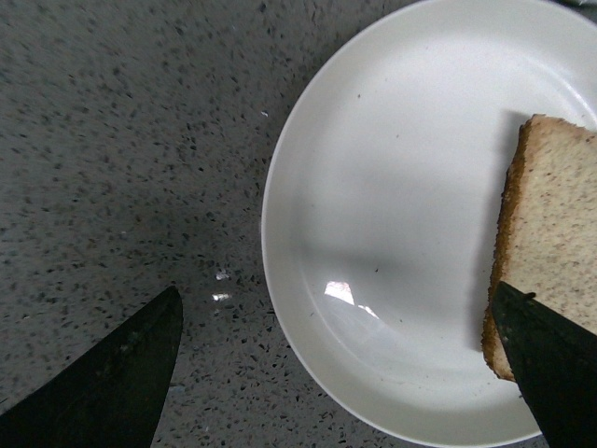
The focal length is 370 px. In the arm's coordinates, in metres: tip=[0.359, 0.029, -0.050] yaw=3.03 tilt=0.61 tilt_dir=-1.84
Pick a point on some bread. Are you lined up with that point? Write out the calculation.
Bread: pixel (546, 242)
Spot straight below the gripper: (306, 284)
Gap right in the picture: about 0.098 m
Gap up in the picture: about 0.020 m
Picture right, in the arm's axes = (cos(yaw), sin(yaw)) = (cos(3.03), sin(3.03)) = (-0.994, 0.111)
Picture up, in the arm's axes = (-sin(yaw), cos(yaw)) = (-0.111, -0.994)
Move = gap right * picture right + gap up * picture up = 0.098 * (-0.994, 0.111) + 0.020 * (-0.111, -0.994) = (-0.100, -0.009) m
Goal = tip + move = (0.359, 0.029) + (-0.100, -0.009) = (0.259, 0.020) m
Distance to move = sqrt((-0.100)^2 + (-0.009)^2) = 0.100 m
Lined up (within 0.02 m)? 0.100 >= 0.02, so no
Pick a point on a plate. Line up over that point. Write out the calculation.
Plate: pixel (396, 144)
Spot straight below the gripper: (306, 284)
Gap right in the picture: about 0.037 m
Gap up in the picture: about 0.059 m
Picture right, in the arm's axes = (cos(yaw), sin(yaw)) = (cos(3.03), sin(3.03)) = (-0.994, 0.111)
Picture up, in the arm's axes = (-sin(yaw), cos(yaw)) = (-0.111, -0.994)
Move = gap right * picture right + gap up * picture up = 0.037 * (-0.994, 0.111) + 0.059 * (-0.111, -0.994) = (-0.043, -0.055) m
Goal = tip + move = (0.359, 0.029) + (-0.043, -0.055) = (0.316, -0.026) m
Distance to move = sqrt((-0.043)^2 + (-0.055)^2) = 0.070 m
Lined up to begin with (within 0.02 m)? 0.070 >= 0.02, so no
